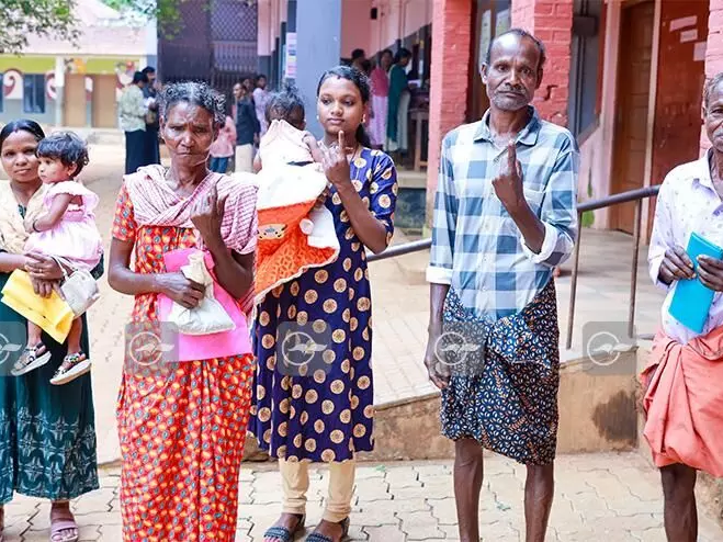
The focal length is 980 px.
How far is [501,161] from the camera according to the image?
281 centimetres

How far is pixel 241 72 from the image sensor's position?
2862 cm

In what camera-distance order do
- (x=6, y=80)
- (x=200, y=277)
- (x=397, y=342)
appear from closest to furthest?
1. (x=200, y=277)
2. (x=397, y=342)
3. (x=6, y=80)

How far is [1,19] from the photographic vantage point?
1764cm

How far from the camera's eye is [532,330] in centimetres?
299

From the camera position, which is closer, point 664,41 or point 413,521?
point 413,521

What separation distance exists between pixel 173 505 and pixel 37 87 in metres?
39.4

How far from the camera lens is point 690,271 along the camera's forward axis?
9.00ft

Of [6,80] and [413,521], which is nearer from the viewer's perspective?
[413,521]

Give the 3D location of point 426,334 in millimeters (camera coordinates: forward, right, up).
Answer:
(6013, 397, -387)

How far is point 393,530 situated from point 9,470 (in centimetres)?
149

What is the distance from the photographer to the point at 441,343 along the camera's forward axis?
3.11 metres

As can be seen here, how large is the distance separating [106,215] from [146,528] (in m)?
11.6

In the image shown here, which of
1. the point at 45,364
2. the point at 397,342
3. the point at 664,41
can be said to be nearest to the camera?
the point at 45,364

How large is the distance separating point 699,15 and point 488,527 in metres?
5.38

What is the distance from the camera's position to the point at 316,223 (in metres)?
3.31

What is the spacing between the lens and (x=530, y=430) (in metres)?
3.01

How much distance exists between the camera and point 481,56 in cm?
1268

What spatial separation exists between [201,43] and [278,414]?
86.1ft

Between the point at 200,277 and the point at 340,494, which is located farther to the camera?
the point at 340,494

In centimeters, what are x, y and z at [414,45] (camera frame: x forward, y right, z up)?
(1567, 84, 360)

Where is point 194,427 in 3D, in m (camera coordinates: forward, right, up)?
(2.97, -0.50, -0.47)

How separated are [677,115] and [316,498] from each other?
5.41m
